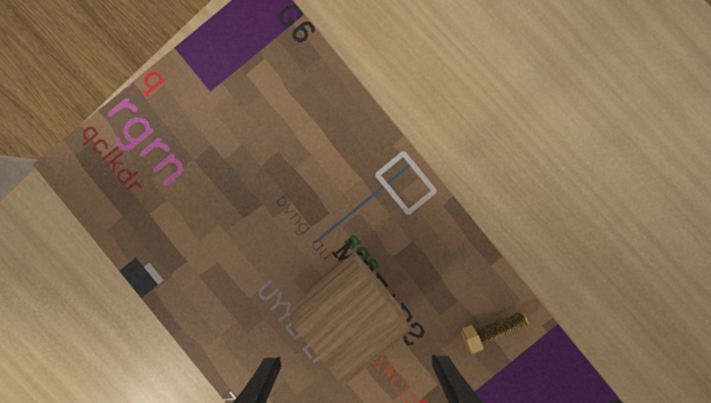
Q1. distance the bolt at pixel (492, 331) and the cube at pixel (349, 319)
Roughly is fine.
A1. Looks like 10 centimeters.

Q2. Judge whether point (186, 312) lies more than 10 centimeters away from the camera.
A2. Yes.

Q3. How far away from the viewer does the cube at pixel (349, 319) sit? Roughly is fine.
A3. Somewhere near 21 centimeters.

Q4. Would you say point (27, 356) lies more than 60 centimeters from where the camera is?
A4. No.

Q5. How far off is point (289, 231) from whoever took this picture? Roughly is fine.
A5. 25 centimeters or so.

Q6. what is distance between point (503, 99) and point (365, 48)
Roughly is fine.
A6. The distance is about 10 centimeters.

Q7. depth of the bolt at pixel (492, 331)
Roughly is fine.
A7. Around 24 centimeters.

